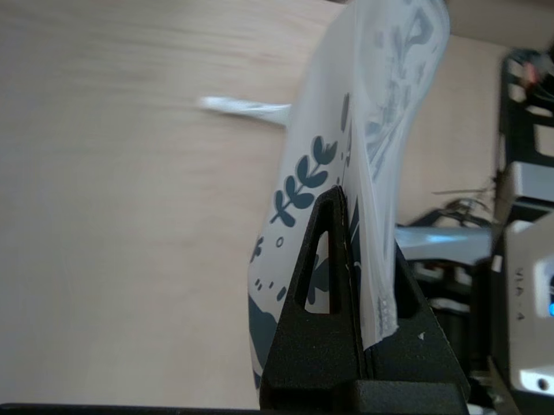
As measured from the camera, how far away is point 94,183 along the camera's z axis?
271 mm

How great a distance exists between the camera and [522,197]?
452 millimetres

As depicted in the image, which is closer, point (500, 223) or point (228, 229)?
point (228, 229)

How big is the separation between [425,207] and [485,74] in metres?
0.62

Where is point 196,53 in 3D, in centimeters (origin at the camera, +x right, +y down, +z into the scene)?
(-6.7, -12.8, 32.2)

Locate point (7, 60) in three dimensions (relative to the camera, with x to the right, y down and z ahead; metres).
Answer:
(-0.204, -0.112, 0.307)

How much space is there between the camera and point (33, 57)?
12.22 inches

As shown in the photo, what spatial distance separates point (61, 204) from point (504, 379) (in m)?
0.46

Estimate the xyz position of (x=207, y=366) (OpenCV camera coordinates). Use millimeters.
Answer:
(-41, 94, 226)

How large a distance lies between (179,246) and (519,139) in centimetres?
47.9

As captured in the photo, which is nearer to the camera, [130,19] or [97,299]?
[97,299]

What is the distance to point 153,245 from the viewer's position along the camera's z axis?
0.26 meters

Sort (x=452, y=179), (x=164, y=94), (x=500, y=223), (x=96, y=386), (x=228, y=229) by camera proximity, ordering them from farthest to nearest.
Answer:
(x=452, y=179)
(x=500, y=223)
(x=164, y=94)
(x=228, y=229)
(x=96, y=386)

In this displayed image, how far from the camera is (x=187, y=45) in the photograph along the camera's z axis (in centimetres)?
32.5

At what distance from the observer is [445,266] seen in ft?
2.74

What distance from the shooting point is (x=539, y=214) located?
1.477 feet

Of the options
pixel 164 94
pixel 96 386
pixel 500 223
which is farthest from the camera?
pixel 500 223

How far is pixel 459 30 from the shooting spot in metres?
1.31

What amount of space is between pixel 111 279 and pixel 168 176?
0.08 metres

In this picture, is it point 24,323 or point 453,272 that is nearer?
point 24,323

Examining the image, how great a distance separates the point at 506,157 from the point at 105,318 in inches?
19.84

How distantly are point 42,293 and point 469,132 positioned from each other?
4.191ft

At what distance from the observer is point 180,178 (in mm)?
275
